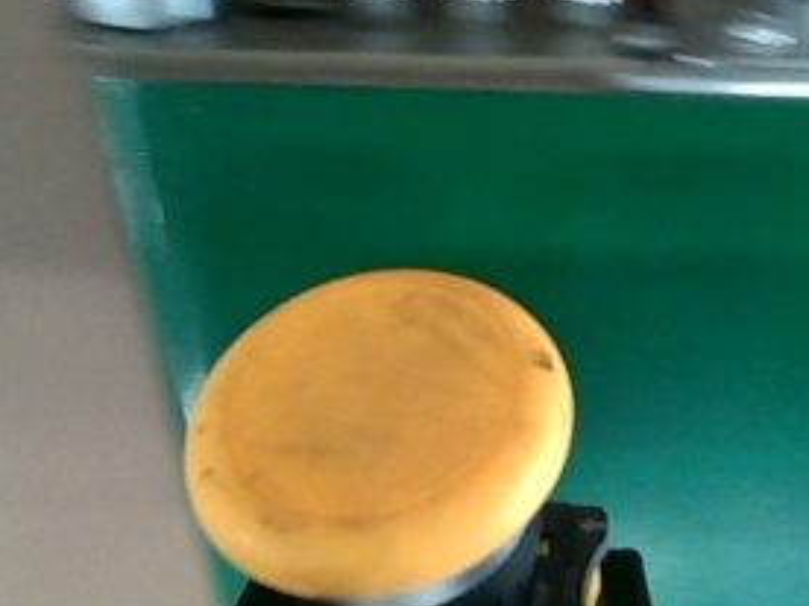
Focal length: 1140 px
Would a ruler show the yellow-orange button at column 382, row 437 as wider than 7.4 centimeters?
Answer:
no
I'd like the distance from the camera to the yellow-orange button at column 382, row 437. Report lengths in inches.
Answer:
It's 4.3 inches away.
